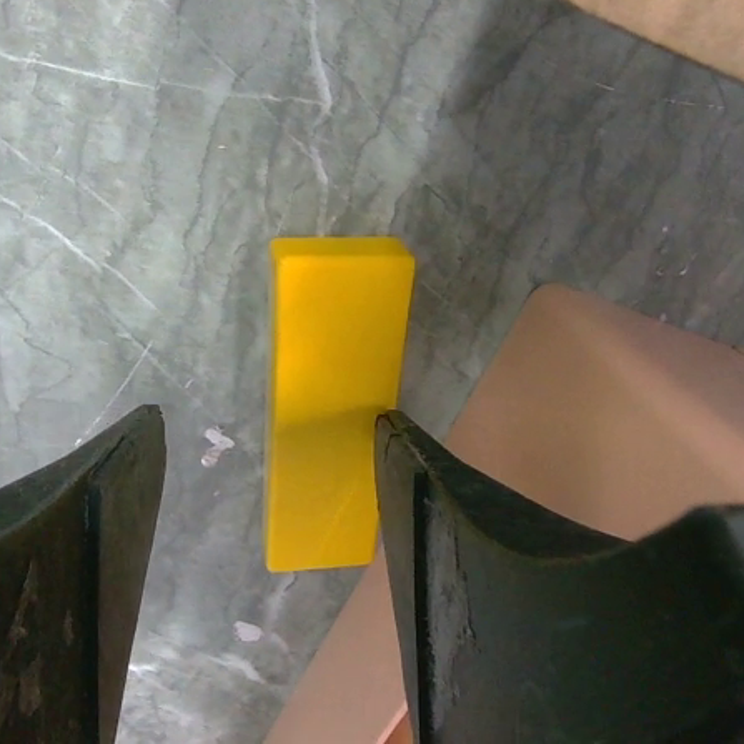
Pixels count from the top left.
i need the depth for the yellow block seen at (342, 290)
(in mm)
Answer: Approx. 132 millimeters.
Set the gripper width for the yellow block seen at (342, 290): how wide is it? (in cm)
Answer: Approx. 2.8 centimeters.
